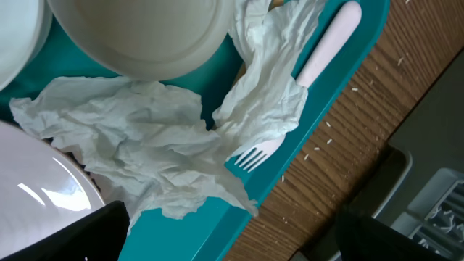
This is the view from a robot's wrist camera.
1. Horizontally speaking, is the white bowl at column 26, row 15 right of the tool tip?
no
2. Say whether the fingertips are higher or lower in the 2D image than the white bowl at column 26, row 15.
lower
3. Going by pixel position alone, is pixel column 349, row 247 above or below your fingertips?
below
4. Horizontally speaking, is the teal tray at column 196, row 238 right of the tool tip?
no
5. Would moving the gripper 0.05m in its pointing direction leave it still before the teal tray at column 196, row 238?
yes
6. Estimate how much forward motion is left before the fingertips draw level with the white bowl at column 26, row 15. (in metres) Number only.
0.065
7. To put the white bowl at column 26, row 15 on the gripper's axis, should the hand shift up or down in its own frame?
up
